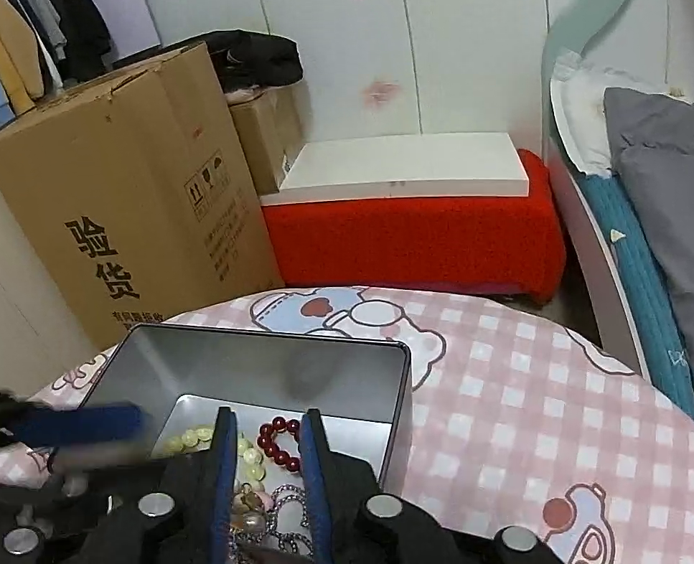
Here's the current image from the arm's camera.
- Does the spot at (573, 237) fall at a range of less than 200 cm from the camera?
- yes
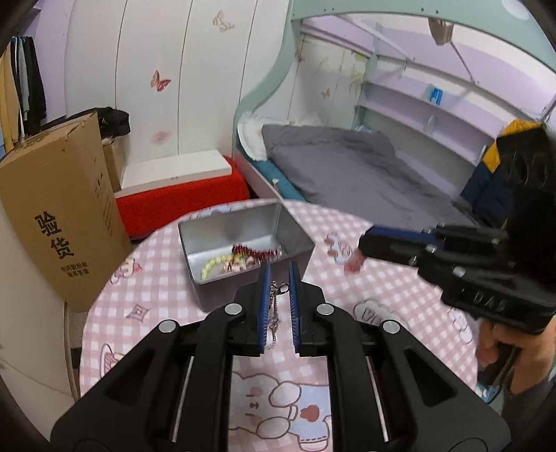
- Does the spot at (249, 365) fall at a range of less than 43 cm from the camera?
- yes
